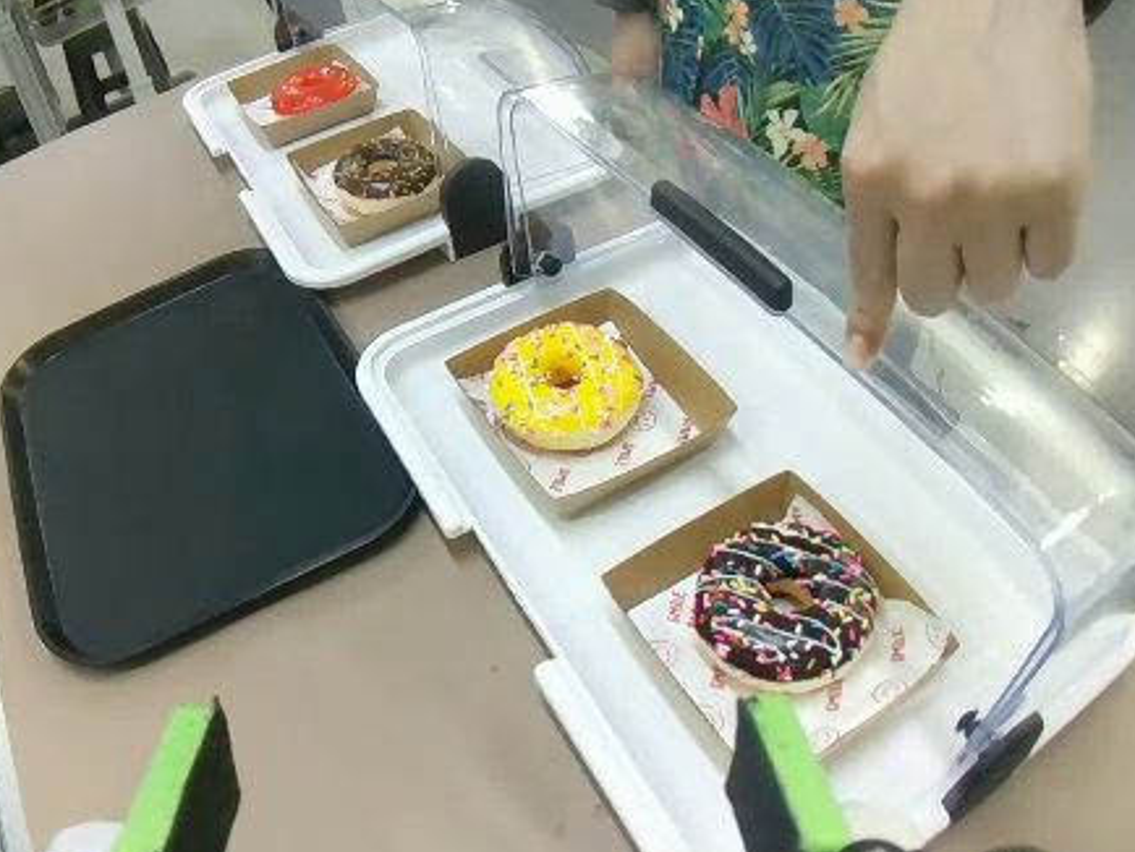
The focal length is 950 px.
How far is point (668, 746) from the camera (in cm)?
43.2
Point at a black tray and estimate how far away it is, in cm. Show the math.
Location: (194, 448)
Opposite edges: (18, 537), (351, 377)
Apparent span = sqrt((351 - 18)^2 + (537 - 377)^2) = 369 px
Actual span ≈ 25.9 cm
Distance = focal length * actual span / apparent span = 950 * 25.9 / 369 = 66.7 cm
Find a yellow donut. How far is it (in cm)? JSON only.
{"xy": [563, 382], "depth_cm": 58.5}
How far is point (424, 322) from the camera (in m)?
0.645
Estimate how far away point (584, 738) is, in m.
0.421
